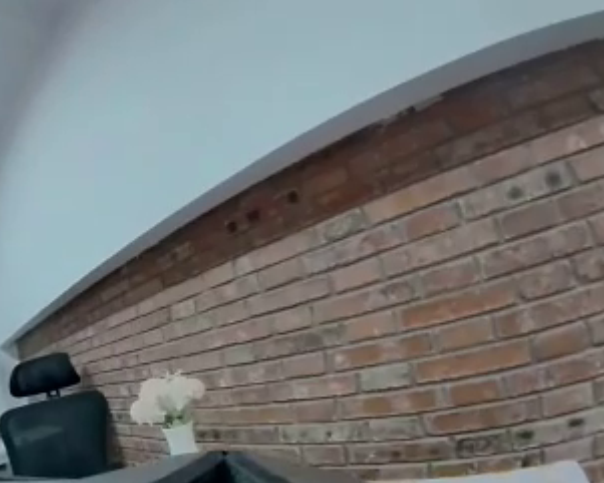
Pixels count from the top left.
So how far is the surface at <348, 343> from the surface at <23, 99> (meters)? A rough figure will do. 2.47
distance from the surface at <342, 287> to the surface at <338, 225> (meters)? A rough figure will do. 0.15
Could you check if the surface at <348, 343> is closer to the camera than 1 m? yes
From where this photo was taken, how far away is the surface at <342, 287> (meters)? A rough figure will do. 0.72
